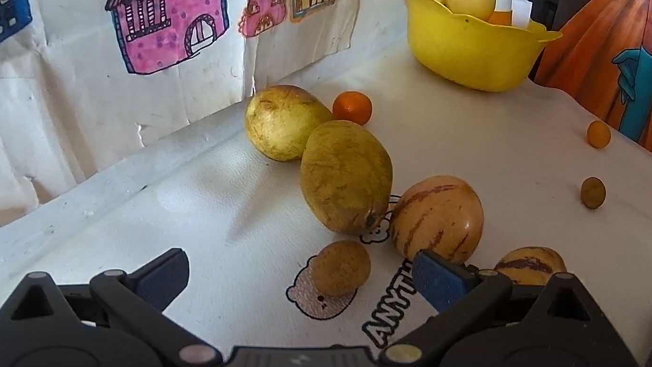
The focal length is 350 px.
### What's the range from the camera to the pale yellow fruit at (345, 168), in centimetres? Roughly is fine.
18 centimetres

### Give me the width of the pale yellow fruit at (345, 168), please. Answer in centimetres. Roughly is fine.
5 centimetres

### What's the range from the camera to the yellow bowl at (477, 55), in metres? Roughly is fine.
0.33 metres

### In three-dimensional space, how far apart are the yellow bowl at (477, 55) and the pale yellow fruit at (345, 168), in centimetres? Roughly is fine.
25 centimetres

